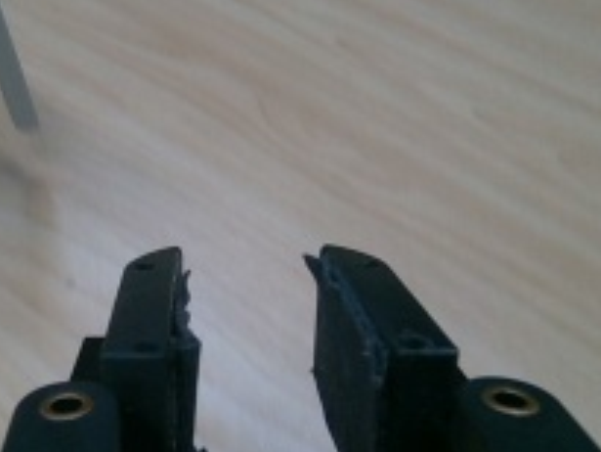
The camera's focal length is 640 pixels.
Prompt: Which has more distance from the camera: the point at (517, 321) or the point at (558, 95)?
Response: point at (558, 95)

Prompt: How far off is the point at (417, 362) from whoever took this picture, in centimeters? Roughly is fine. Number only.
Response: 8

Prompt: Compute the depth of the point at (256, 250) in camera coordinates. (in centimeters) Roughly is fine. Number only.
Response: 22

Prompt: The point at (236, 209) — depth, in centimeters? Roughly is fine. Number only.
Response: 24

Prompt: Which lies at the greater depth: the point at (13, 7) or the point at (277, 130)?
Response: point at (13, 7)

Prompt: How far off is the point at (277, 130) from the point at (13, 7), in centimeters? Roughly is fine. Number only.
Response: 16

